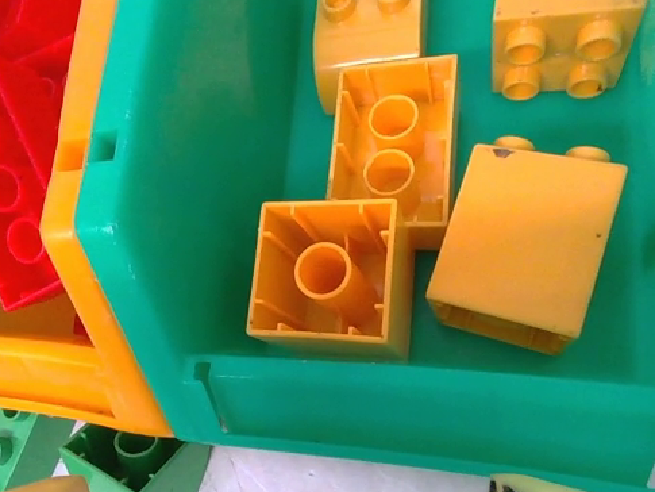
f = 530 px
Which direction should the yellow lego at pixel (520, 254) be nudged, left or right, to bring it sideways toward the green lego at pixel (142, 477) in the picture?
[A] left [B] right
A
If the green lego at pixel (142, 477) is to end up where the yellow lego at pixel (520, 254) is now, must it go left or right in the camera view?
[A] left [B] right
B
